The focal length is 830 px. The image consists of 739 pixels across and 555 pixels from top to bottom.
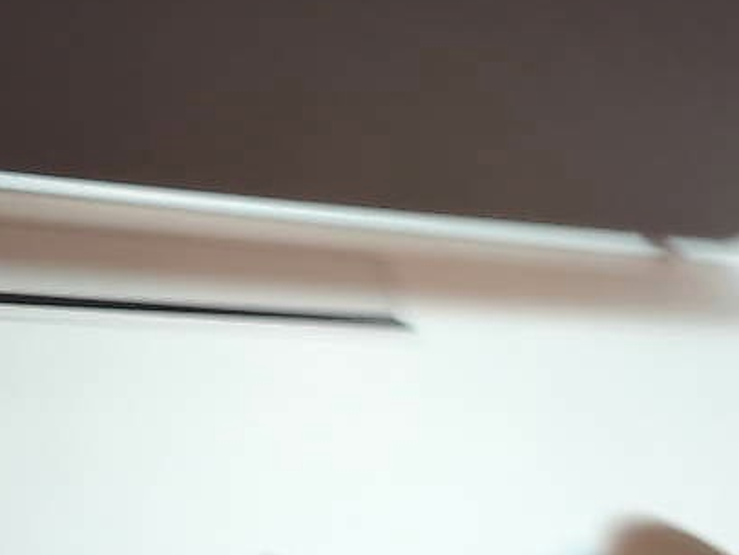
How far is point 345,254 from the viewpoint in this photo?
715 mm

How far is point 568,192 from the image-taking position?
77.6cm

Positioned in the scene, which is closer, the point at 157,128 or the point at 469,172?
the point at 157,128

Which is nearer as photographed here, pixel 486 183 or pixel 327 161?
pixel 327 161

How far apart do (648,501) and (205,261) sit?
1.207ft

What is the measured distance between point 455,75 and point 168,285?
0.906 feet

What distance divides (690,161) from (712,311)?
0.471ft

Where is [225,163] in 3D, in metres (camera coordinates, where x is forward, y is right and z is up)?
(0.674, -0.117, 0.093)

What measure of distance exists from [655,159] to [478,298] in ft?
0.691

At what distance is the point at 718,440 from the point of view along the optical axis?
25.39 inches

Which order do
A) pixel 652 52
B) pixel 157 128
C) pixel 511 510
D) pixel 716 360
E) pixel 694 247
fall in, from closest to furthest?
1. pixel 511 510
2. pixel 157 128
3. pixel 652 52
4. pixel 716 360
5. pixel 694 247

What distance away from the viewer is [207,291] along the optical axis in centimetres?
62.0

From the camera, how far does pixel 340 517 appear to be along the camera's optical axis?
1.583ft

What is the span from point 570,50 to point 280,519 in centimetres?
42.9

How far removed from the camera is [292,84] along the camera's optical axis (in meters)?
0.639

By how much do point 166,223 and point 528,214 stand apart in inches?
13.09

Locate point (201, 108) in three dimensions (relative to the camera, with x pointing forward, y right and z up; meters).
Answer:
(0.636, -0.128, 0.129)

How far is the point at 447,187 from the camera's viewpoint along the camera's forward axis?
742 mm

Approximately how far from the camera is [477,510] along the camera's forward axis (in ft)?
1.701

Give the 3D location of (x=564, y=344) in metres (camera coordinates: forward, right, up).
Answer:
(0.697, 0.161, -0.056)

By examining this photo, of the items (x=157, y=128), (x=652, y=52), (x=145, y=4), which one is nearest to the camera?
(x=145, y=4)

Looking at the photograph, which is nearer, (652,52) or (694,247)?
(652,52)

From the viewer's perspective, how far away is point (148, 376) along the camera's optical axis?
53.2cm
